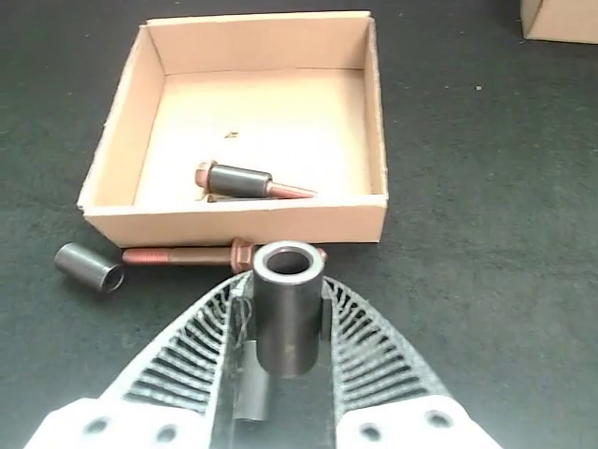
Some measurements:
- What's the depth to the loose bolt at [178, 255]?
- Maybe 23.7 cm.
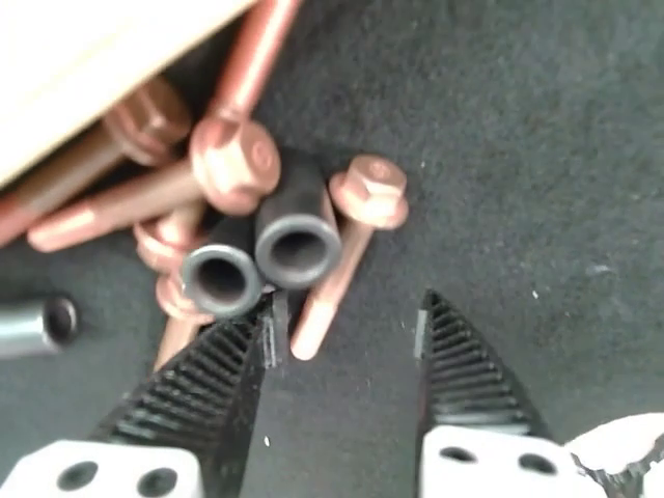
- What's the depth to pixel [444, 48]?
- Maybe 10.6 cm.
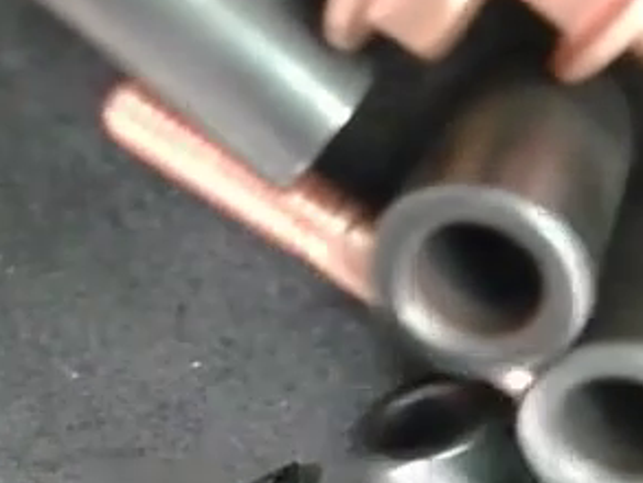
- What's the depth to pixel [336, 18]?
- Maybe 11.1 cm.
